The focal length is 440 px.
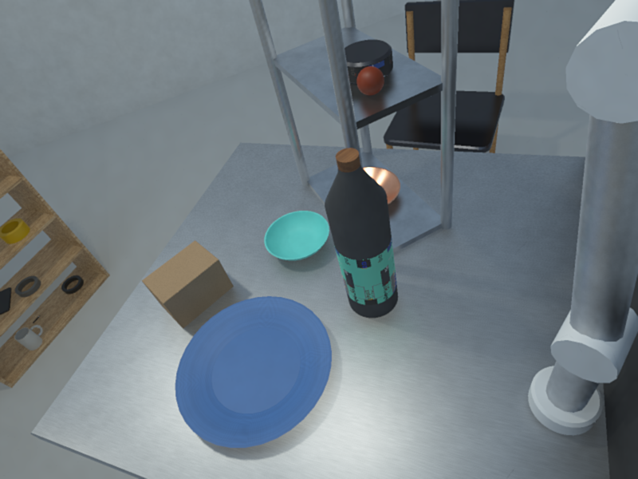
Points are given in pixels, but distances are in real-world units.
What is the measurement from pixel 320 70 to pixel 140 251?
1943 millimetres

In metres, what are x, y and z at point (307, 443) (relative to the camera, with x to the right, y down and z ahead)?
(-0.017, 0.293, 0.630)

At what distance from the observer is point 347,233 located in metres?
0.603

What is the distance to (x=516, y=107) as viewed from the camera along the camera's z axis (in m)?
2.599

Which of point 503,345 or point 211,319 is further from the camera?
point 211,319

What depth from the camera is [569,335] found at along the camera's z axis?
452mm

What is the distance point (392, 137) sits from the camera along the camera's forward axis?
185.7cm

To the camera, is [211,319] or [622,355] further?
[211,319]

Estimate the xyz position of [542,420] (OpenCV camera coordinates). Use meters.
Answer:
(0.295, 0.238, 0.578)

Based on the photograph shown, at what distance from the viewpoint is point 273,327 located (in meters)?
0.770

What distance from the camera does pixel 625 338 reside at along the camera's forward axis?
1.456 ft

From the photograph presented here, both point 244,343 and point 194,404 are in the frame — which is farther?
point 244,343

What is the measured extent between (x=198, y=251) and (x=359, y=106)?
0.404 meters

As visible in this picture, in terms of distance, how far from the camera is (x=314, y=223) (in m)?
0.914

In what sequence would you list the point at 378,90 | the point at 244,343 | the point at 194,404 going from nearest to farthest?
the point at 378,90, the point at 194,404, the point at 244,343

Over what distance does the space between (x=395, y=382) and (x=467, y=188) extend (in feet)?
1.487

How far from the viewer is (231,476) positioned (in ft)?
2.034

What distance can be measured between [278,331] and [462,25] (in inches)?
62.38

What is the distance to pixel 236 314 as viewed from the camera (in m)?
0.793

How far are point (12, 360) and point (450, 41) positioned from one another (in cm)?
229.5

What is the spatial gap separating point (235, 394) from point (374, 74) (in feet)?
1.743

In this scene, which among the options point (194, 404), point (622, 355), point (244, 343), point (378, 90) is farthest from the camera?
point (244, 343)

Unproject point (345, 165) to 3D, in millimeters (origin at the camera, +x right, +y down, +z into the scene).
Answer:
(34, -93, 551)
